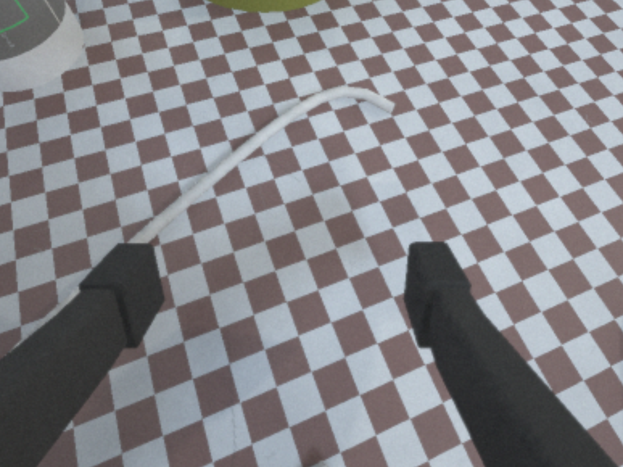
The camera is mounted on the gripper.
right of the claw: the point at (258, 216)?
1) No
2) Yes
1)
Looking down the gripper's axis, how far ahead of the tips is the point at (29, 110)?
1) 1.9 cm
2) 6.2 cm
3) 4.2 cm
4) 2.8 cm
2)
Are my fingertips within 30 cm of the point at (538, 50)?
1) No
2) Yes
2)
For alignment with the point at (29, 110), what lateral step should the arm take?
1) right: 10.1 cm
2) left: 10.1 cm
2)
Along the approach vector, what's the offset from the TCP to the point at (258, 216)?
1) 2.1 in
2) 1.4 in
2)
